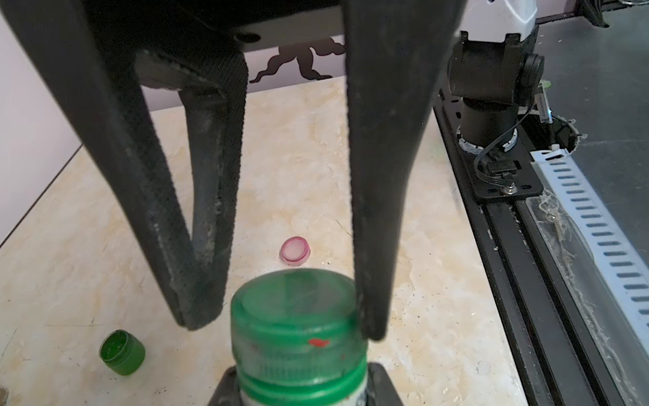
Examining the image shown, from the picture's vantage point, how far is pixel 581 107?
0.50 metres

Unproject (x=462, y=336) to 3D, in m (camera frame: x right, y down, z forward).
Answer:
(0.122, 0.111, 0.329)

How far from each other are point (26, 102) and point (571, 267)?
35.42 inches

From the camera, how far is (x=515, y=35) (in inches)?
13.24

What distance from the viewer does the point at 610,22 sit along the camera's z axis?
637mm

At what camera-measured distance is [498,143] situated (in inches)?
17.43

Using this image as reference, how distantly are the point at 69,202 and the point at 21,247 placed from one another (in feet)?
0.31

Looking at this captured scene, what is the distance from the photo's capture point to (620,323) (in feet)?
1.04

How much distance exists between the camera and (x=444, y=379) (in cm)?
30.9

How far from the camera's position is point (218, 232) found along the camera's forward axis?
10.0 centimetres

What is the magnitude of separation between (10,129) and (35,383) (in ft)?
1.56

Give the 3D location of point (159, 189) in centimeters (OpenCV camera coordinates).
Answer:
(-3.8, -0.3, 7.7)

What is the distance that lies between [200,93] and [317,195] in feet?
1.24

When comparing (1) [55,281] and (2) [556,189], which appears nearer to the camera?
(2) [556,189]

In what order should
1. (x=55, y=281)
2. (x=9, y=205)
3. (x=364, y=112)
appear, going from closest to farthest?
(x=364, y=112), (x=55, y=281), (x=9, y=205)

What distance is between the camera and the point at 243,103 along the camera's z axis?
117mm

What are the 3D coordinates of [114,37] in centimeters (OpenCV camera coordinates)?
(-4.2, -3.1, 6.6)

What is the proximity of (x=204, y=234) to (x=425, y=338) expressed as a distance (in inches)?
11.32

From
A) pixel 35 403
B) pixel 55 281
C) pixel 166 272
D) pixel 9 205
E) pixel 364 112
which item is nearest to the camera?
pixel 364 112

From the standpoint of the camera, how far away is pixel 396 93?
0.188ft

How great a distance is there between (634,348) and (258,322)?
0.35m

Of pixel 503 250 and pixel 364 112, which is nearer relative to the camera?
pixel 364 112

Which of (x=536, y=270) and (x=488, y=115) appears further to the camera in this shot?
(x=488, y=115)
